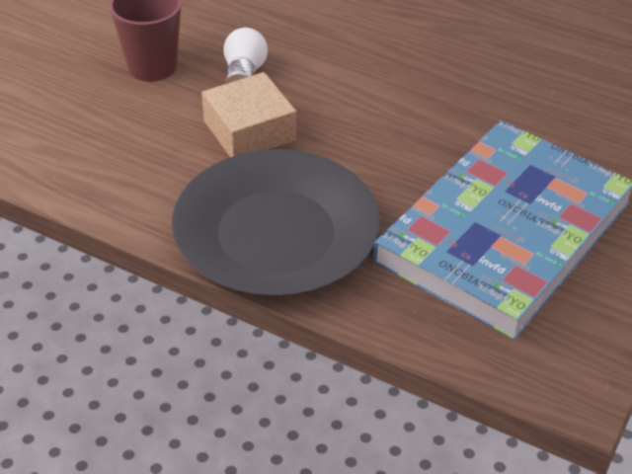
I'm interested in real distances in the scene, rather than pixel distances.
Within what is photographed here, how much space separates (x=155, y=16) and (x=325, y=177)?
0.267 metres

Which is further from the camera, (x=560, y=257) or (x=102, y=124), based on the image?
(x=102, y=124)

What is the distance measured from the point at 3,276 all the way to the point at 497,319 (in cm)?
123.4

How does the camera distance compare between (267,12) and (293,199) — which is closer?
(293,199)

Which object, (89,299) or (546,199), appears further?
(89,299)

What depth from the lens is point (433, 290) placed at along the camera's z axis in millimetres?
946

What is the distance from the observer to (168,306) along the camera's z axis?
6.244 ft

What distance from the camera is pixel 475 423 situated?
1746mm

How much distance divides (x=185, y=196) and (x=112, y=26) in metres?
0.298

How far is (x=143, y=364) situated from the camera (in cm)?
181.7

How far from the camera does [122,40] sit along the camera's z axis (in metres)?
1.110

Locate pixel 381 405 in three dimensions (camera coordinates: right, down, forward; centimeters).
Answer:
(10.1, 26.0, 176.7)

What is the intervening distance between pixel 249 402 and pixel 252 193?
0.803 m

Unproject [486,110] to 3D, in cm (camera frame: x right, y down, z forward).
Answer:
(16.6, -12.4, 111.6)

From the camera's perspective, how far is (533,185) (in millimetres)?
1005

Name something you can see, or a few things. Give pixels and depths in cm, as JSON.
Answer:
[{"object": "book", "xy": [504, 227], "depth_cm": 96.8}, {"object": "cup", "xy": [149, 39], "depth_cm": 109.5}]

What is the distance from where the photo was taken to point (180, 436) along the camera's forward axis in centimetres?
172.2

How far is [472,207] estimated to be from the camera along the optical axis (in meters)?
0.984
